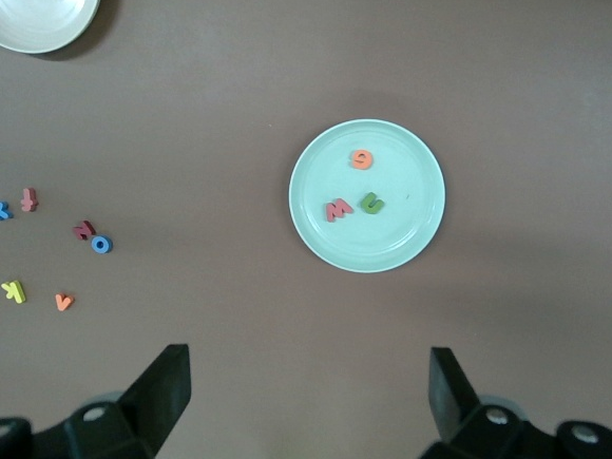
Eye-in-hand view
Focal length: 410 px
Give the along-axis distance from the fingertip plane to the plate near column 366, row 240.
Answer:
389 millimetres
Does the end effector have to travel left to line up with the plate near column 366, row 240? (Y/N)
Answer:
N
